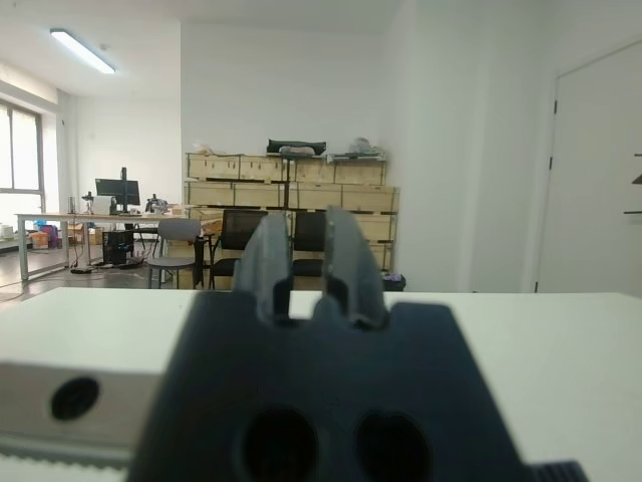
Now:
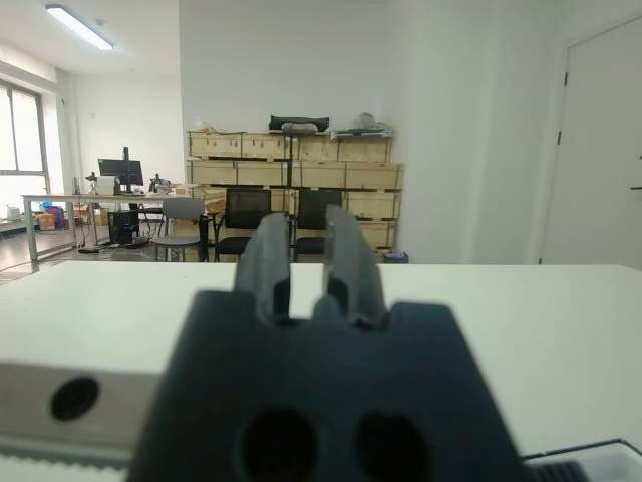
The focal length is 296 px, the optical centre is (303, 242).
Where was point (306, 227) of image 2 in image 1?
[303, 249]
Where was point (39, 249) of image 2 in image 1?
[31, 269]
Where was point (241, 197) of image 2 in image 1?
[237, 218]
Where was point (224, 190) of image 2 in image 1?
[221, 211]
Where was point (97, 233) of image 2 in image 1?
[91, 253]
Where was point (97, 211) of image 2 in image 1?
[92, 230]
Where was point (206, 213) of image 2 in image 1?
[202, 234]
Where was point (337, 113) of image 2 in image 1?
[333, 138]
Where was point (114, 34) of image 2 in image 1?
[117, 59]
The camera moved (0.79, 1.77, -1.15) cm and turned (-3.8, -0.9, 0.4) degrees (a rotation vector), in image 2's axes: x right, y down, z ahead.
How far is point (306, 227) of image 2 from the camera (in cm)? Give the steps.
Match in image 1: (303, 249)
Lens distortion: small
Corrected for the turn = (303, 249) rotated by (3.8, 0.9, -0.4) degrees = (308, 229)
Parallax in x = 308 - 306 = 2 px, too small to triangulate
Depth ≈ 268.4 cm
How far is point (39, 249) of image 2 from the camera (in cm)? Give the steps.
Match in image 1: (31, 269)
Lens distortion: small
Corrected for the turn = (31, 269) rotated by (3.8, 0.9, -0.4) degrees = (41, 251)
Parallax in x = 41 - 39 = 2 px, too small to triangulate
Depth ≈ 318.8 cm
